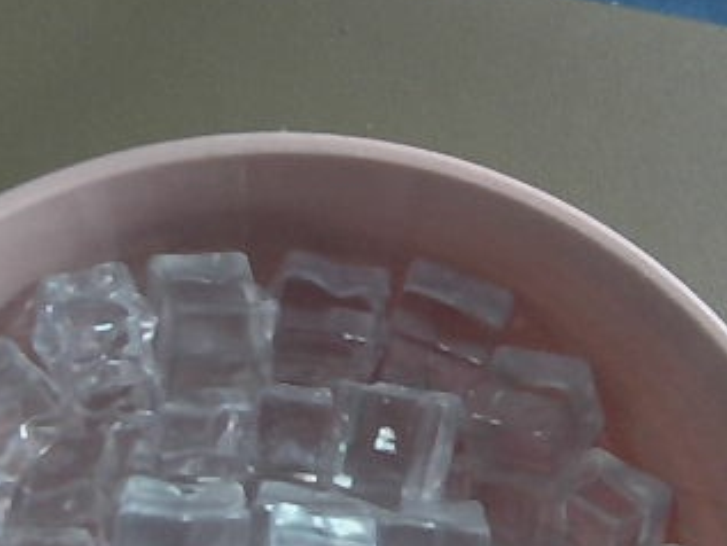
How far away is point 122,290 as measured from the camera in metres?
0.213

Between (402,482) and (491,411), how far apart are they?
2.4 cm

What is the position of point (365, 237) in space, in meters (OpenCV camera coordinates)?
(0.000, -0.007, 0.215)

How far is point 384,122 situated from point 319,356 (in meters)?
0.079

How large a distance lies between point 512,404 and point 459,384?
1.2 cm

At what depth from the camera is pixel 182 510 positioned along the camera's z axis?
20.8 centimetres

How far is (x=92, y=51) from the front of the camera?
27.0 cm

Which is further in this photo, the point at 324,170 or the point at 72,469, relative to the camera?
the point at 72,469

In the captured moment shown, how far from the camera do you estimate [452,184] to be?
177 millimetres

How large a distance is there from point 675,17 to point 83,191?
176 millimetres

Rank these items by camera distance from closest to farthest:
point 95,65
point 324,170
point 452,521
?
point 324,170 → point 452,521 → point 95,65

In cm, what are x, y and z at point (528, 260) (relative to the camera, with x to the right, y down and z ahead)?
(3.1, -0.2, 19.7)

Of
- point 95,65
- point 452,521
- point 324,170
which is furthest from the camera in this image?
point 95,65

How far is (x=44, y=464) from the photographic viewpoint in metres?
0.215

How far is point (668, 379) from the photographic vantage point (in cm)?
19.9

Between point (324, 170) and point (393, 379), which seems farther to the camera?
point (393, 379)

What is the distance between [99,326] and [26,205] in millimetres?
48

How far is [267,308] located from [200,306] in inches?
0.53

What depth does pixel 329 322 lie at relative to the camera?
0.727 ft

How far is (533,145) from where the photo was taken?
0.909 ft

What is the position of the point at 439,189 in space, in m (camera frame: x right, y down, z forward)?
(0.013, -0.014, 0.180)

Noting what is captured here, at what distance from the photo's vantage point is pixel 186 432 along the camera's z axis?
21.5 cm

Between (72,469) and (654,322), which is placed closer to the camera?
(654,322)
